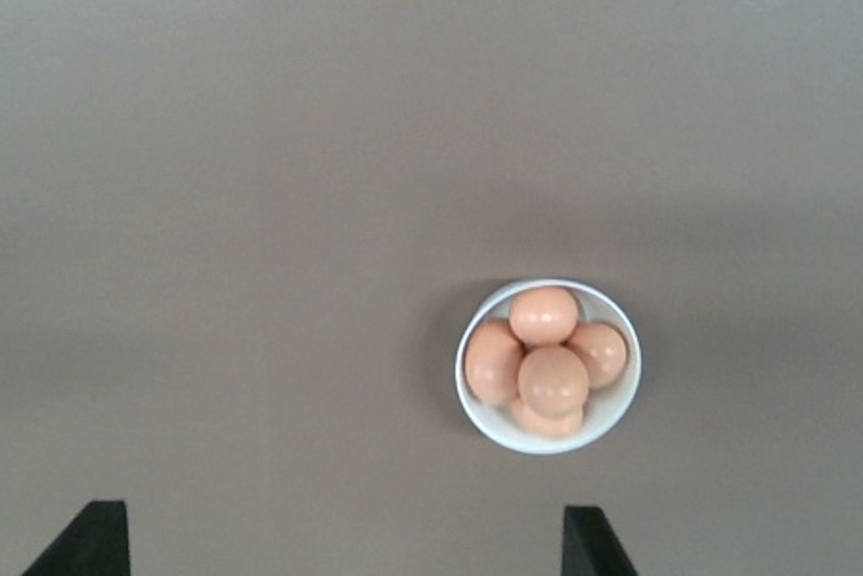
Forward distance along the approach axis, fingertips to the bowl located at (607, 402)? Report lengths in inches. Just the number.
12.3

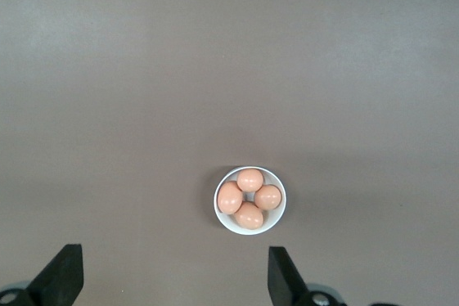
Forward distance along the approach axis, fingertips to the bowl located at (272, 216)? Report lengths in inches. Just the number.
14.0

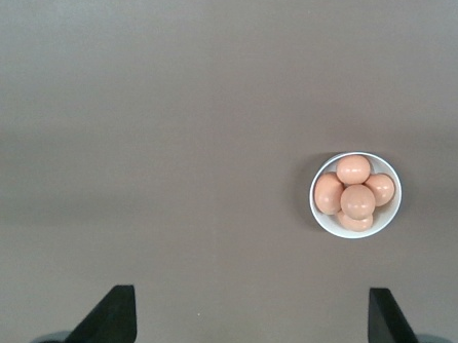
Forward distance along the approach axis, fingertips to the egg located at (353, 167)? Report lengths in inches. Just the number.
13.2

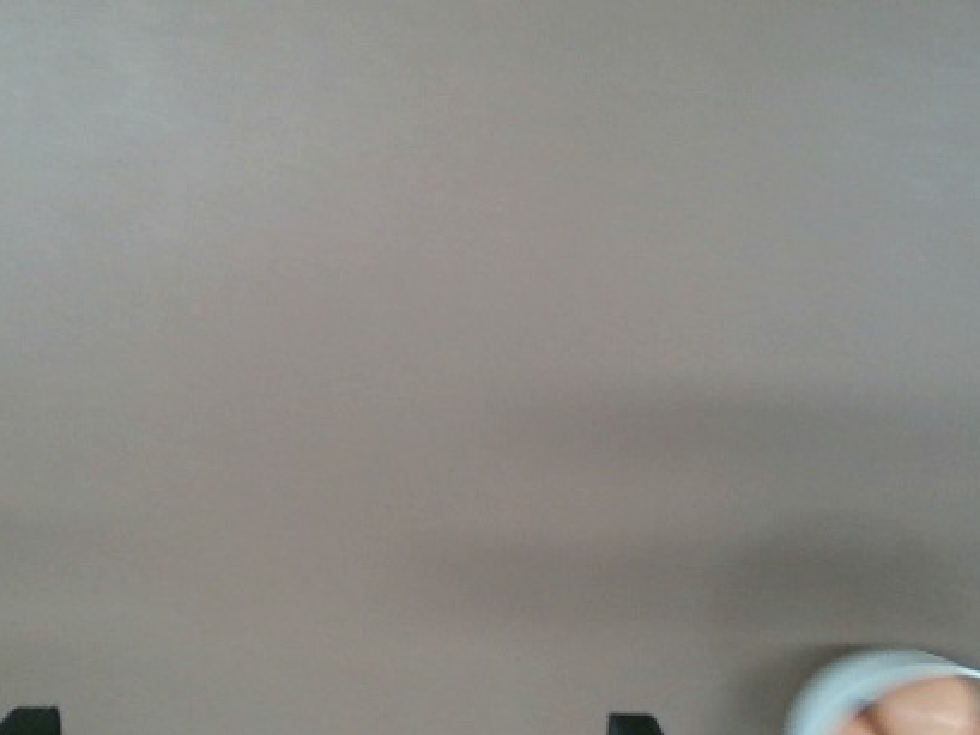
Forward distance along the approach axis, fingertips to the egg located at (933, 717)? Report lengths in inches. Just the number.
9.1

